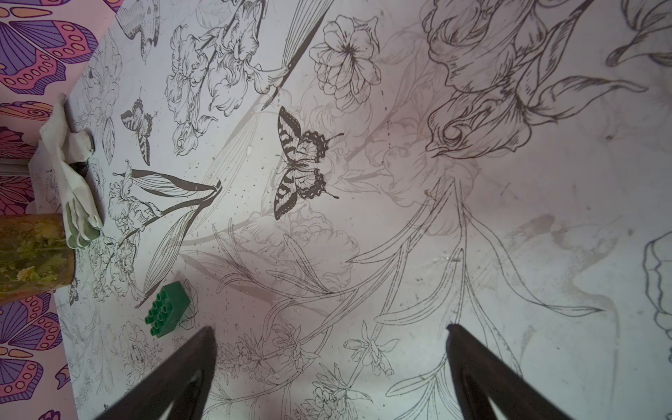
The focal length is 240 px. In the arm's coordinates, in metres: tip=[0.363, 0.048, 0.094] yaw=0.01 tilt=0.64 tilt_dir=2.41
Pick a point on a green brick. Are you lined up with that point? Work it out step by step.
Green brick: pixel (171, 302)
Going straight down, the gripper lands at: (389, 275)
Gap right in the picture: about -0.252 m
Gap up in the picture: about -0.067 m
Picture right, in the arm's axes = (cos(yaw), sin(yaw)) = (cos(0.01), sin(0.01)) = (1.000, 0.010)
Picture up, in the arm's axes = (-sin(yaw), cos(yaw)) = (-0.010, 1.000)
Move = gap right * picture right + gap up * picture up = -0.252 * (1.000, 0.010) + (-0.067) * (-0.010, 1.000) = (-0.251, -0.070) m
Goal = tip + move = (0.363, 0.048) + (-0.251, -0.070) = (0.112, -0.022) m
Distance to move = sqrt((-0.251)^2 + (-0.070)^2) = 0.261 m
Lined up (within 0.02 m)? 0.261 >= 0.02, so no
